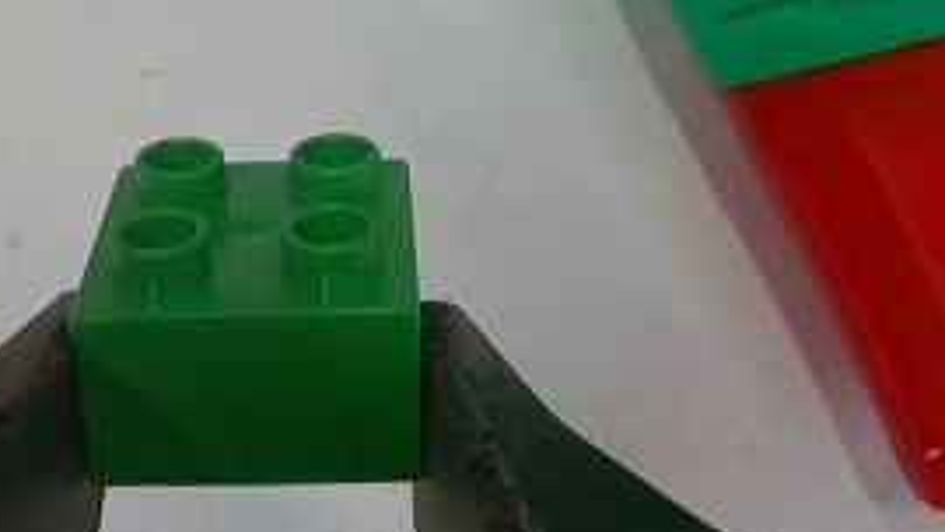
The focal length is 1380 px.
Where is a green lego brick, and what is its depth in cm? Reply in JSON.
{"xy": [246, 320], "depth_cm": 12.3}
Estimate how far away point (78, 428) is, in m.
0.13
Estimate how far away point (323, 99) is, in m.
0.32
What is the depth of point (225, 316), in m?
0.12
